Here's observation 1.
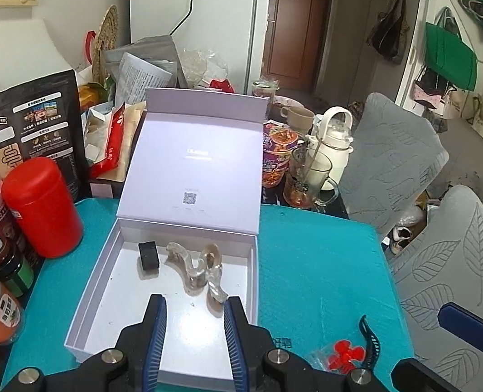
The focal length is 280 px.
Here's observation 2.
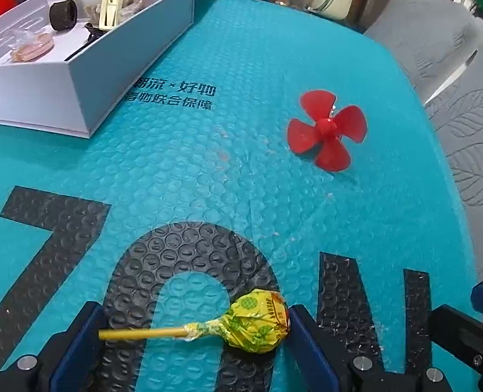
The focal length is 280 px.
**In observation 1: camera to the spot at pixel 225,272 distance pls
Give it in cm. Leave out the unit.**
42.4

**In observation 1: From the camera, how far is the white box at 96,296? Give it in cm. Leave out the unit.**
32.8

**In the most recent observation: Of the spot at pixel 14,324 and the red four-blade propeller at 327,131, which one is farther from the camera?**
red four-blade propeller at 327,131

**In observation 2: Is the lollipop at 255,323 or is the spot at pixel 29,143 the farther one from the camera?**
spot at pixel 29,143

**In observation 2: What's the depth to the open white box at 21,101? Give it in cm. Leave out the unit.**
13.7

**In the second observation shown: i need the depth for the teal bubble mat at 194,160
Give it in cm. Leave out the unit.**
16.2

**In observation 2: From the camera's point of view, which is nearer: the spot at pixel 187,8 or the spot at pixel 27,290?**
spot at pixel 27,290

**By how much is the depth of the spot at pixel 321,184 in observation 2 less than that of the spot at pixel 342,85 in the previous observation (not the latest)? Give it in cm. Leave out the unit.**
291.4

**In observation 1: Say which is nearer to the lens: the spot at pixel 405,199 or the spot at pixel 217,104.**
spot at pixel 217,104

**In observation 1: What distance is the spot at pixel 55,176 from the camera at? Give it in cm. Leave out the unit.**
34.1

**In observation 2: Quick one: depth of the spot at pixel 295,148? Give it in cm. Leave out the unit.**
18.2

